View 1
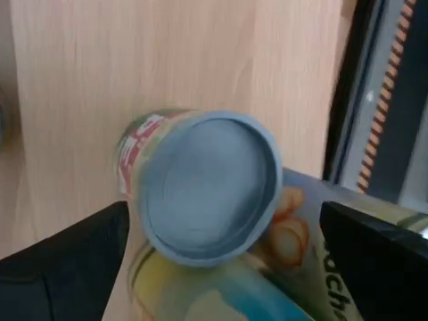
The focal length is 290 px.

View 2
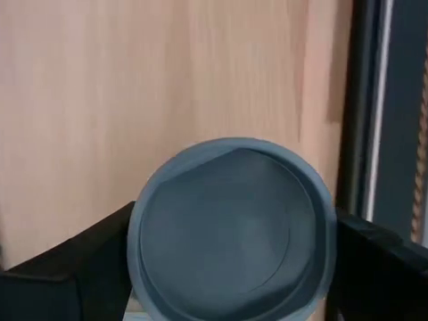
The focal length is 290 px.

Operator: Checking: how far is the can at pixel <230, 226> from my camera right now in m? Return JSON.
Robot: {"estimate_m": 0.100}
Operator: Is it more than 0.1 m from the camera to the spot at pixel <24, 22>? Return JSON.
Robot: {"estimate": true}
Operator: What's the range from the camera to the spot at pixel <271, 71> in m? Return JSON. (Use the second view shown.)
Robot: {"estimate_m": 0.209}
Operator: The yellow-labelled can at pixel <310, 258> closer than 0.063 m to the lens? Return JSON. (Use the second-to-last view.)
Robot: {"estimate": false}
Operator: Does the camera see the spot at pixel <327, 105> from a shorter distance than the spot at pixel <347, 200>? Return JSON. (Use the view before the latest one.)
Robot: {"estimate": false}
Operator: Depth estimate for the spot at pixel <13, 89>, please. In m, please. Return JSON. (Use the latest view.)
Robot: {"estimate_m": 0.170}
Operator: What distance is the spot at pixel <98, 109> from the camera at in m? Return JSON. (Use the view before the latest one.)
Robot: {"estimate_m": 0.143}
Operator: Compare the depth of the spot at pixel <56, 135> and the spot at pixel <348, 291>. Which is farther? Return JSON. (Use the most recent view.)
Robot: {"estimate": "spot at pixel <56, 135>"}
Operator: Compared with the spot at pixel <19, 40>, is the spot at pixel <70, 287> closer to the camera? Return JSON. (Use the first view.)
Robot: {"estimate": true}
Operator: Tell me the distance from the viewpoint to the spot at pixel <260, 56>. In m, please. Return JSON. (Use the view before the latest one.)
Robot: {"estimate_m": 0.185}
